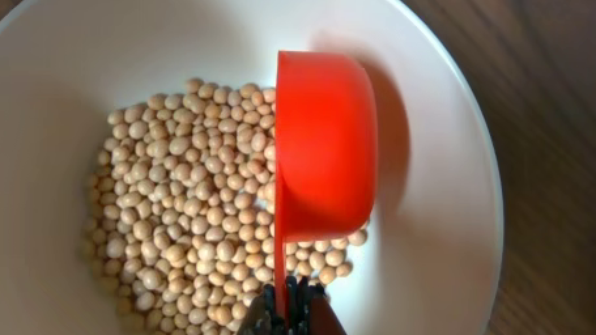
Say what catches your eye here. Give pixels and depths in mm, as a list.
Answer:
- scoop (323, 145): 111 mm
- beans (190, 230): 176 mm

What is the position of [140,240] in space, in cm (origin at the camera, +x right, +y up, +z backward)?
(-6.5, -3.0, -17.0)

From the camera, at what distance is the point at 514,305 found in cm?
22.1

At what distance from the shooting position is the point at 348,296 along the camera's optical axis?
172mm

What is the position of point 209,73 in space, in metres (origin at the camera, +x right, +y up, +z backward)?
(-0.038, 0.040, -0.179)

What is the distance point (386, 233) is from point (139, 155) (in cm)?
10.7

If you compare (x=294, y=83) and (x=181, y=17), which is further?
(x=181, y=17)

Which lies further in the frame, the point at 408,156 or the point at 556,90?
the point at 556,90

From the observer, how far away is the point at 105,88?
0.166 meters

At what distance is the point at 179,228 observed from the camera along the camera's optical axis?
174mm

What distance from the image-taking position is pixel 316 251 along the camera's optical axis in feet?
0.580

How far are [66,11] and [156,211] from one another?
82 mm

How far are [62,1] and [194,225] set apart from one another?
0.093 meters

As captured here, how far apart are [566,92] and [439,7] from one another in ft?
0.273

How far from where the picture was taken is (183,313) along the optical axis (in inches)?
6.71

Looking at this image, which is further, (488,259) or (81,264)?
(81,264)

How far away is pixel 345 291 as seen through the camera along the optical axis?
6.84 inches

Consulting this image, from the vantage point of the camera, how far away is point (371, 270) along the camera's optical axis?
0.170 m
